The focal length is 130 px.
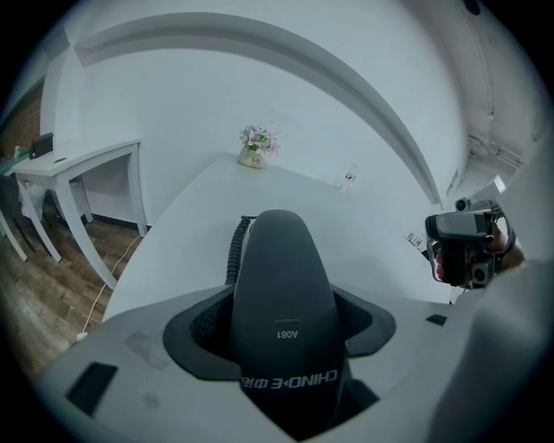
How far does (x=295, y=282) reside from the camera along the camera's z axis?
0.262 feet

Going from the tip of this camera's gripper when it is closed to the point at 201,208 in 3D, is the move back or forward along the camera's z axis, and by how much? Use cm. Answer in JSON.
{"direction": "forward", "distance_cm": 9.2}

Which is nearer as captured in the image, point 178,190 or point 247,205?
point 247,205

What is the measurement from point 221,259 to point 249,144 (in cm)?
49.6

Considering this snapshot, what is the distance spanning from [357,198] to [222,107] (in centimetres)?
123.9

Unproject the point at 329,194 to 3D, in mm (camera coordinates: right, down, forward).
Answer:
(261, -139, 638)

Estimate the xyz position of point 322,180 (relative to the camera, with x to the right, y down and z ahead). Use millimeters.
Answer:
(326, -303, 917)

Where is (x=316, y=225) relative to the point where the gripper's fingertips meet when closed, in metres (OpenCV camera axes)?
(0.080, -0.044, 0.186)

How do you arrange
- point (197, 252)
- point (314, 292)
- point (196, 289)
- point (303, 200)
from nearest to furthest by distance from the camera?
point (314, 292), point (196, 289), point (197, 252), point (303, 200)

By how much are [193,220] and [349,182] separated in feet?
3.04

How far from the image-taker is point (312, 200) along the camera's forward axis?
1.452 ft

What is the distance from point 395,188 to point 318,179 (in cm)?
101.1

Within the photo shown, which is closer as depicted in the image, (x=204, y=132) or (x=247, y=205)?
(x=247, y=205)

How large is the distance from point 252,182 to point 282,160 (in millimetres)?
478

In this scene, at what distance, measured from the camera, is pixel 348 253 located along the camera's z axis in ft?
0.80

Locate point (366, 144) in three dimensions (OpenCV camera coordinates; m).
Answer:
(0.676, -0.593, 0.805)

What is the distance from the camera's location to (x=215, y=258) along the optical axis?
0.14 m

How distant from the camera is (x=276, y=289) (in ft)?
0.25

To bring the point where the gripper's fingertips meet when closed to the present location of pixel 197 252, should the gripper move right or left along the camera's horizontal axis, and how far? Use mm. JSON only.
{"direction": "left", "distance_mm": 101}

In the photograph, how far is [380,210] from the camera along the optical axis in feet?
4.17

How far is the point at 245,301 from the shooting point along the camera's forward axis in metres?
0.07

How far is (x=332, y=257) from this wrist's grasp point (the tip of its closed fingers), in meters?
0.14

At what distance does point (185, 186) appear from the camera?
2.383 feet

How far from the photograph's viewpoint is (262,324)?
0.199 feet

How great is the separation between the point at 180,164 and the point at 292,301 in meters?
0.92

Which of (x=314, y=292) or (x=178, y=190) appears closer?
(x=314, y=292)

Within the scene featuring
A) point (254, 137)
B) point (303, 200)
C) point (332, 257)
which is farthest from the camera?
point (254, 137)
